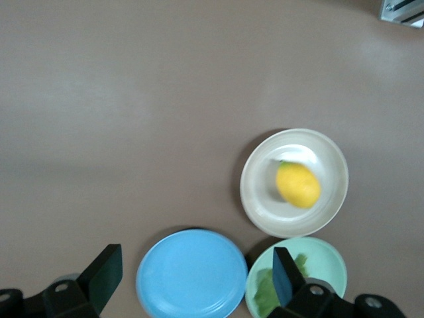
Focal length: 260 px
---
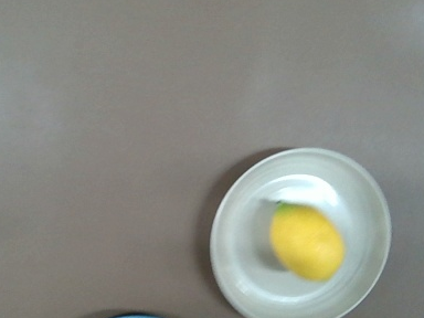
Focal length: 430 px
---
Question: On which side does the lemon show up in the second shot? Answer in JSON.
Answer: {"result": "right"}

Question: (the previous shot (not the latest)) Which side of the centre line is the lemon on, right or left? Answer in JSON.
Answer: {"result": "right"}

